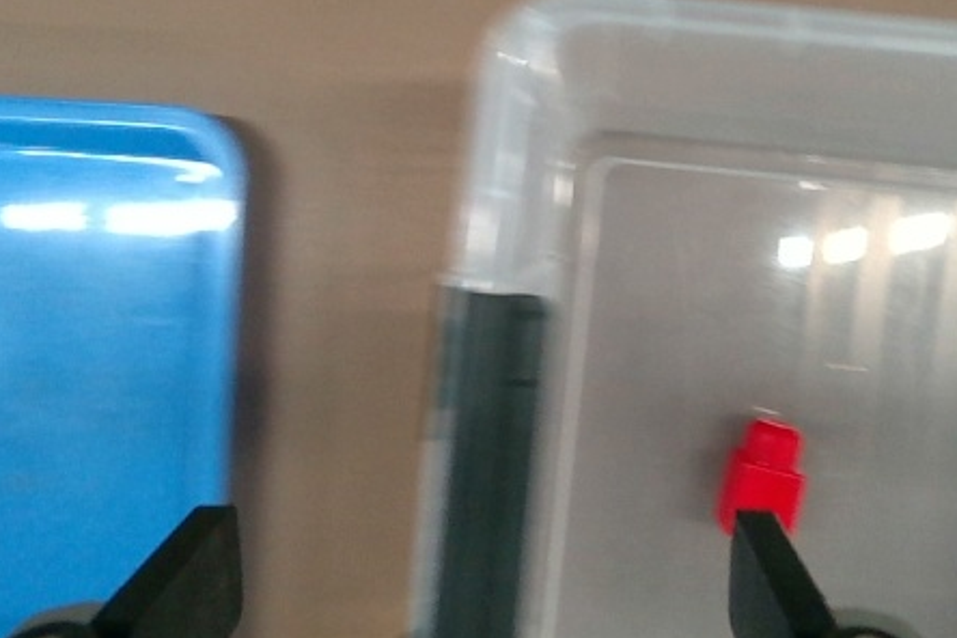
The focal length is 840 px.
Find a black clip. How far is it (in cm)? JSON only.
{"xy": [481, 516], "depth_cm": 27.5}
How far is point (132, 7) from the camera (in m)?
0.45
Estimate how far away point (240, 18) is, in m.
0.45
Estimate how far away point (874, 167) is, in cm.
43.3
